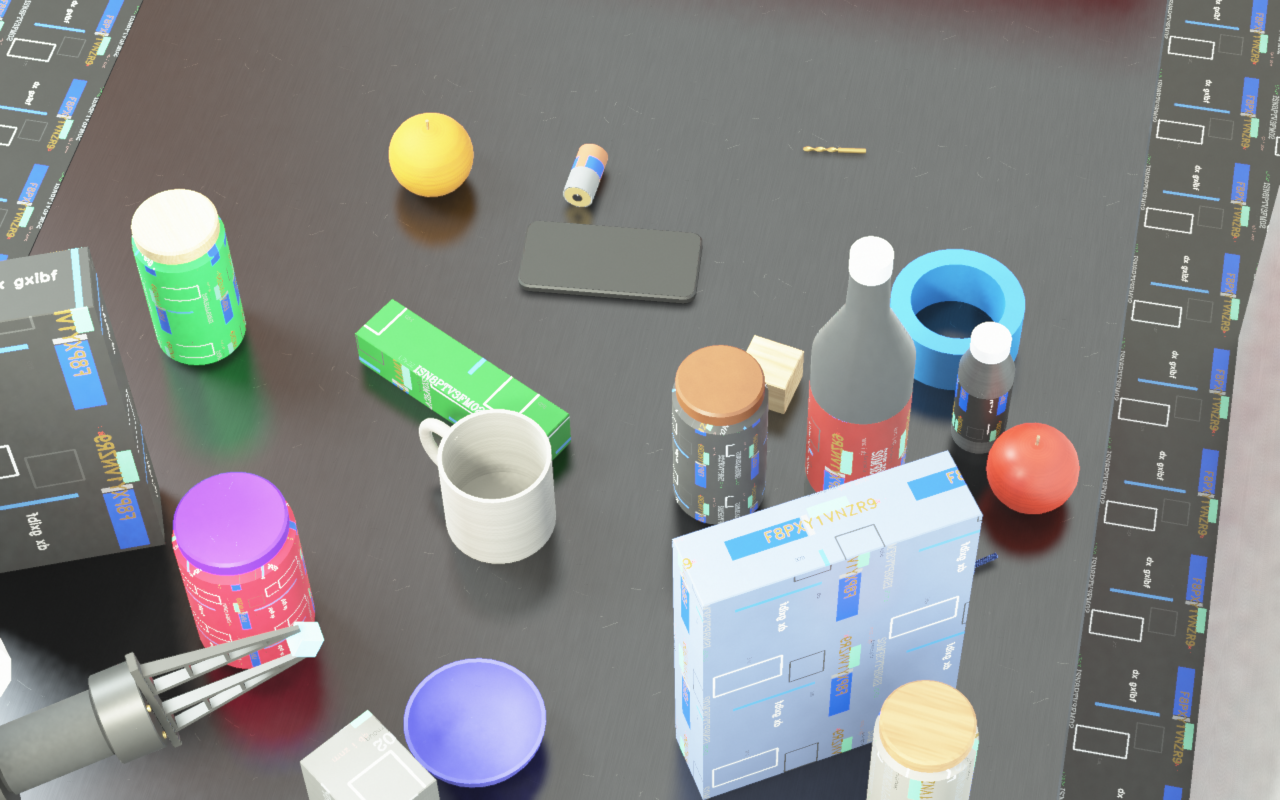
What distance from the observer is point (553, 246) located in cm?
223.4

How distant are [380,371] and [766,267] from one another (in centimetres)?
33.4

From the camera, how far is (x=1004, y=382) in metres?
2.044

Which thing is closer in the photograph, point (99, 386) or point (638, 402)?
point (99, 386)

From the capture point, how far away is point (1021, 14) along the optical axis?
7.849 ft

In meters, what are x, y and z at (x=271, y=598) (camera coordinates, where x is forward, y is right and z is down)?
(1.937, -0.267, 0.144)

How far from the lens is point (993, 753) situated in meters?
1.956

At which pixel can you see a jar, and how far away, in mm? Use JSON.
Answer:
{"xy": [923, 744], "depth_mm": 1808}

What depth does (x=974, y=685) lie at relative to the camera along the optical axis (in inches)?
78.33

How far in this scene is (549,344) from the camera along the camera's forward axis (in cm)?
218.4

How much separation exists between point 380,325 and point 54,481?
306 millimetres

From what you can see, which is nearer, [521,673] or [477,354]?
[521,673]

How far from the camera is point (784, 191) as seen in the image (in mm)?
2276

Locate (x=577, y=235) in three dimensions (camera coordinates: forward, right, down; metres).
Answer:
(2.241, -0.052, -0.138)

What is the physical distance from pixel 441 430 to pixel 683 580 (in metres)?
0.352

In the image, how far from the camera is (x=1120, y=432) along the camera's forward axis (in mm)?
3234

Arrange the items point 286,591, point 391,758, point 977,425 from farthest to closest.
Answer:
point 977,425 → point 286,591 → point 391,758

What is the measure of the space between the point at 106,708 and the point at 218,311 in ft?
1.451
